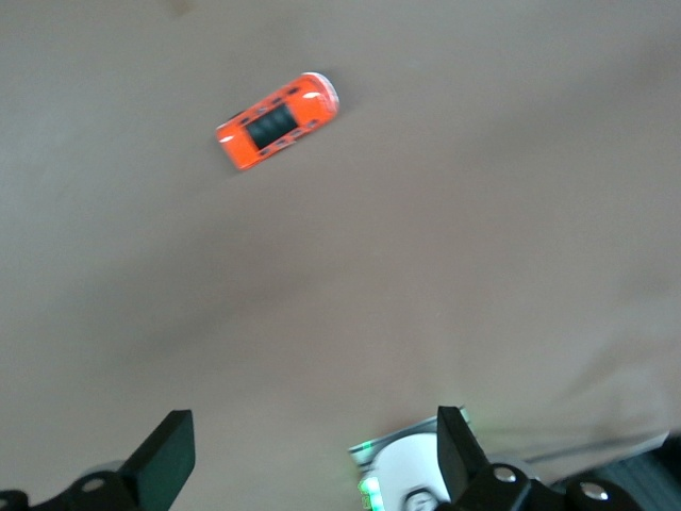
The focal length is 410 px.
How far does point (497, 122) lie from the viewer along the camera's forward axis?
46.7cm

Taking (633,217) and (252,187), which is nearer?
(252,187)

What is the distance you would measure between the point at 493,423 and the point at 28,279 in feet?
2.281

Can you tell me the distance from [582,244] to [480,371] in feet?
0.761

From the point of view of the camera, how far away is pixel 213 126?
0.443 meters

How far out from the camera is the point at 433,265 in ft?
1.764

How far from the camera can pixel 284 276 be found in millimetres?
525

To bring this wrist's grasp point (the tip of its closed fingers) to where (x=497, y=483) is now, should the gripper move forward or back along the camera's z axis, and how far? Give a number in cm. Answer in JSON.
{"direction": "back", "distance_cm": 6.4}

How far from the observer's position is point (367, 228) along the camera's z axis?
508 millimetres

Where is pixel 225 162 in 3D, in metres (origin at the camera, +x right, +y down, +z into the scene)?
(-0.133, -0.109, 0.460)

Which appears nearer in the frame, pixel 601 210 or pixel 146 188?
pixel 146 188

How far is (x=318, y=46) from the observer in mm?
421

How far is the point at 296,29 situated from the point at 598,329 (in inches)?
22.73

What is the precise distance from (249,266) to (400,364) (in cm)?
26.2

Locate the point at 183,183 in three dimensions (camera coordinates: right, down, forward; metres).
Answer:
(-0.181, -0.086, 0.464)

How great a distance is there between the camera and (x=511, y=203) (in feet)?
1.675

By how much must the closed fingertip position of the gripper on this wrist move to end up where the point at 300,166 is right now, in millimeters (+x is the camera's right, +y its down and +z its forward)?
(-39, -169, 306)

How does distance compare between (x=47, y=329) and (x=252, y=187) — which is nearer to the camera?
(x=252, y=187)

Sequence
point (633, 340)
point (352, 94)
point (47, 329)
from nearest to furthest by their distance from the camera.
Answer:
1. point (352, 94)
2. point (47, 329)
3. point (633, 340)

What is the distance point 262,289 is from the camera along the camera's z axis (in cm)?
52.9

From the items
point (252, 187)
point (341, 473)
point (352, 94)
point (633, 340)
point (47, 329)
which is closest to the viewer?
point (352, 94)

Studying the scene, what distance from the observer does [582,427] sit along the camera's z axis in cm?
69.7

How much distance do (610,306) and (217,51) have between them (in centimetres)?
61.0

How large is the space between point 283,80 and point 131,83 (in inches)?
6.08

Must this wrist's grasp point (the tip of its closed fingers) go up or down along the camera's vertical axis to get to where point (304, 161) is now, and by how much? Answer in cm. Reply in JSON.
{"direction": "up", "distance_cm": 17.4}

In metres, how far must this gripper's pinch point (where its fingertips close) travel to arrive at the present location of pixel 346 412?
0.498

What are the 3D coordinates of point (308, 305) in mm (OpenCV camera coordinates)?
(-47, 59, 545)
